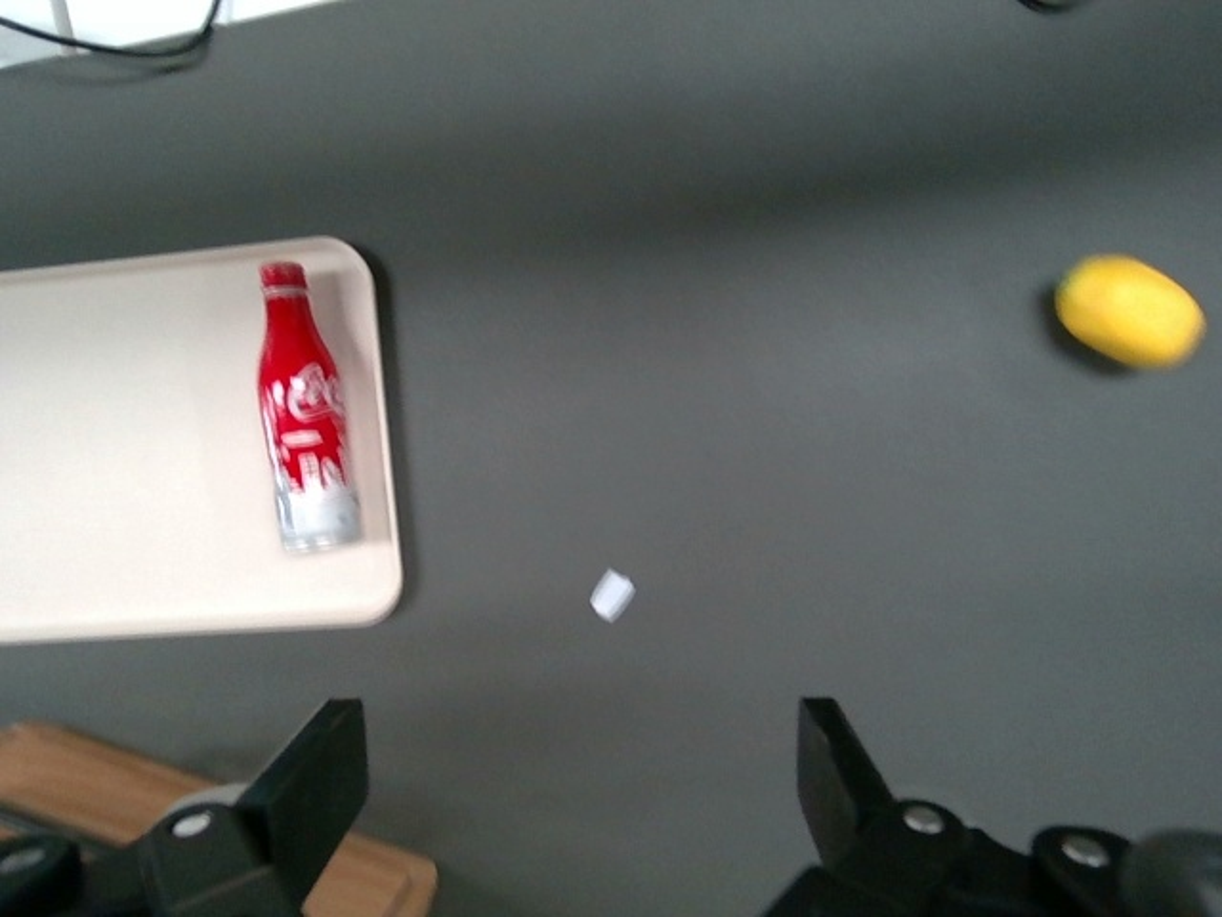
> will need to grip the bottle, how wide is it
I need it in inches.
About 1.9 inches, judging by the image.
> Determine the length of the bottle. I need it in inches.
About 7.4 inches, I think.
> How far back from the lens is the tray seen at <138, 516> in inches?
20.8 inches.
